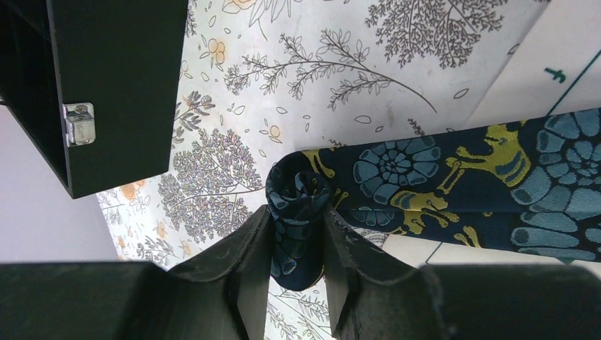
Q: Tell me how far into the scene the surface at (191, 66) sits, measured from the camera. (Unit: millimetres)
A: Around 216 mm.
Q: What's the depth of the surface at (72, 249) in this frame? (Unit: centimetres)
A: Looks like 47.6 cm.
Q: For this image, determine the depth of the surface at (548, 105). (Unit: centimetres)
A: It's 10.2 cm away.
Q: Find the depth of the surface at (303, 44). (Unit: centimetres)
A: Estimated at 15.5 cm.
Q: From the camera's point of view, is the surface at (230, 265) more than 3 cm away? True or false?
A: true
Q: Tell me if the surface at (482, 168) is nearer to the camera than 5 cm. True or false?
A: false
